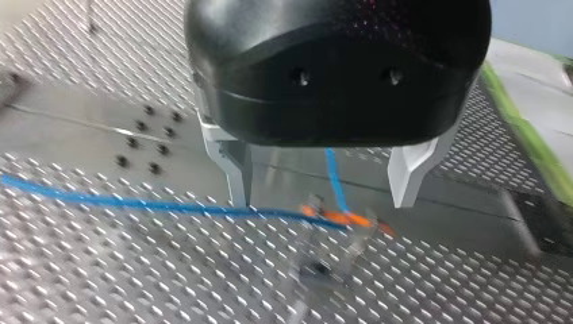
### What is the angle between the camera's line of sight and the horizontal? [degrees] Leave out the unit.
38

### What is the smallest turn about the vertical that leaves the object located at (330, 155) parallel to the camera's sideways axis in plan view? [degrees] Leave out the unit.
85

